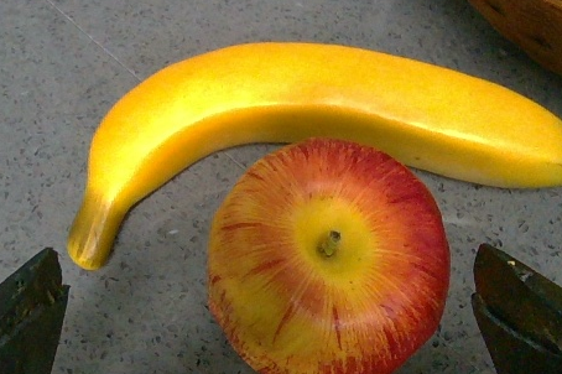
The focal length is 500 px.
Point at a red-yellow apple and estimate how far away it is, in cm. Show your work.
Position in the image: (329, 248)
Edge pixels: (208, 266), (448, 266)
Apparent size = 448 - 208 = 240 px
True size ~ 6.0 cm
Depth = focal length * true size / apparent size = 500 * 6.0 / 240 = 12.5 cm
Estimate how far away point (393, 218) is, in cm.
12.5
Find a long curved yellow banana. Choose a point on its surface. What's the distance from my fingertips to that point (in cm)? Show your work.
Where the fingertips would meet: at (255, 254), depth ~ 10.2 cm
Long curved yellow banana: at (448, 123), depth ~ 17.5 cm
Ahead = object depth - fingertip depth = 17.5 - 10.2 = 7.3 cm
Right of the fingertips ~ 7.5 cm
Down from the fingertips ~ -3.1 cm
Total distance = sqrt(ahead**2 + right**2 + down**2) = sqrt(7.3**2 + 7.5**2 + (-3.1)**2) = 10.9 cm
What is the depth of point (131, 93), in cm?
20.0
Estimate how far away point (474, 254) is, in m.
0.183
